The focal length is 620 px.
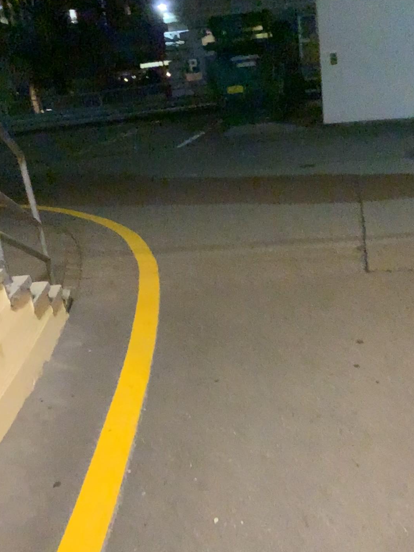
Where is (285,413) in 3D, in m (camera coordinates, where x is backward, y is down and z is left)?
(-2.65, 0.59, -0.34)

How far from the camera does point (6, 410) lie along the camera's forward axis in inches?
109

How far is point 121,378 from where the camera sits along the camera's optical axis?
3.16 meters

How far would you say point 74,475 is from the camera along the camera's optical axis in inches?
95.1

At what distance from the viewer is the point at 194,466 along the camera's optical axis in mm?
2371

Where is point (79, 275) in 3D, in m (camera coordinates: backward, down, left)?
(-4.95, 0.00, 1.00)

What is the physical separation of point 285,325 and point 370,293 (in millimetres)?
674

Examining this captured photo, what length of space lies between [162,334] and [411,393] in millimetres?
1518

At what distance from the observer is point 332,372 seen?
293 centimetres

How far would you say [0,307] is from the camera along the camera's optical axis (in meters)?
2.85

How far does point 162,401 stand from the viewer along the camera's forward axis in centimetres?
289

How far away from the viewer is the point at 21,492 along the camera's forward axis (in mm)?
2347

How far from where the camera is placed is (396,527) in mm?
1917

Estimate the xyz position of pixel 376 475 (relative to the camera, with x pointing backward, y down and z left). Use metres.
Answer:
(-2.17, 0.71, -0.60)

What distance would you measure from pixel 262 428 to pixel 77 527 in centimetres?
84
